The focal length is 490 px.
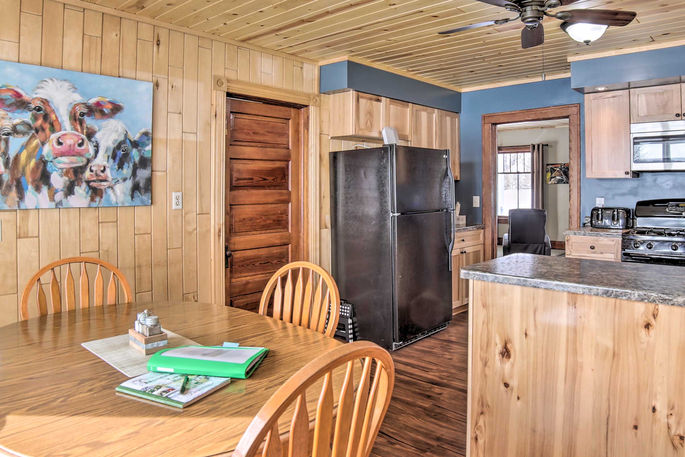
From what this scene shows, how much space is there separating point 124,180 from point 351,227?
178 centimetres

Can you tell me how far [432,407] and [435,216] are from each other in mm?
1772

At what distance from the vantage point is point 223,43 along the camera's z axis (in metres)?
3.56

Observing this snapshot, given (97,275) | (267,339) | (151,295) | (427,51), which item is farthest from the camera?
(427,51)

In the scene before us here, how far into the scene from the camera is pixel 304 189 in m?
4.18

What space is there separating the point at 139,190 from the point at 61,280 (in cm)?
68

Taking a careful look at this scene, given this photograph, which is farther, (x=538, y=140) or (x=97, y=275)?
(x=538, y=140)

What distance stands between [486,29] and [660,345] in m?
2.39

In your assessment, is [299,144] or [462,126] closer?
[299,144]

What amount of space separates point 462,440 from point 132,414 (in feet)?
5.91

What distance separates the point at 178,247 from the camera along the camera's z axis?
3399mm

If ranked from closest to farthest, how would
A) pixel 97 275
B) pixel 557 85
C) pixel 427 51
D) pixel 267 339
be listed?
pixel 267 339 → pixel 97 275 → pixel 427 51 → pixel 557 85

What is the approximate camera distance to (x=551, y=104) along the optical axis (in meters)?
4.79

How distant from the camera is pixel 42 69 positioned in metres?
2.72

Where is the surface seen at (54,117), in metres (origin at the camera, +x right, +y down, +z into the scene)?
(-1.62, -0.63, 2.79)

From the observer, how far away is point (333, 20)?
10.5 ft

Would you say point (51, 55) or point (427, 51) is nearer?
point (51, 55)

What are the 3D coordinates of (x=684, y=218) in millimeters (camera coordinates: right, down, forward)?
(2842, -92, 3957)

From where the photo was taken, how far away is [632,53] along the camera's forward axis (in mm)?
3793

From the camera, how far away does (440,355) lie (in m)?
3.80

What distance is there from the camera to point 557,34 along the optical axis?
3.43m

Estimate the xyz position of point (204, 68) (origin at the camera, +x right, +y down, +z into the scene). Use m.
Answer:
(-0.99, -1.15, 3.47)

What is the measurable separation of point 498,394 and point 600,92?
3.19m
